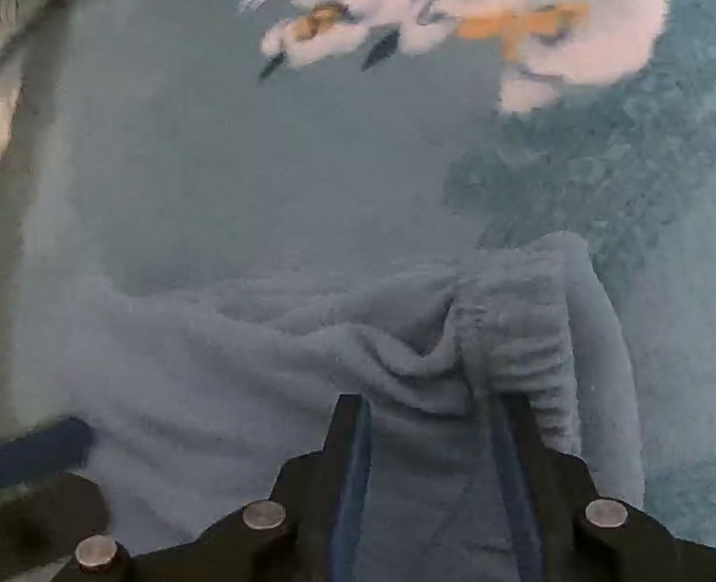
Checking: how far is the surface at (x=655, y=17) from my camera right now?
About 14 centimetres.
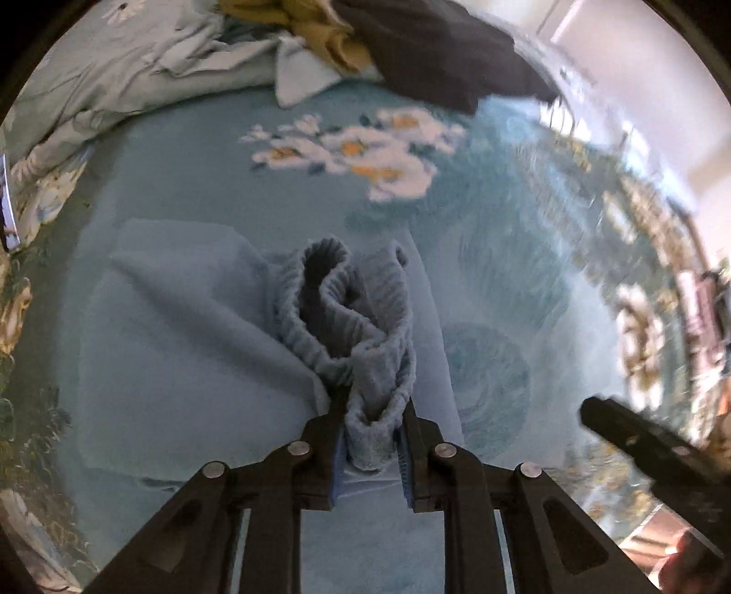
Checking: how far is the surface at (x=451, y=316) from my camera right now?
About 20 centimetres.
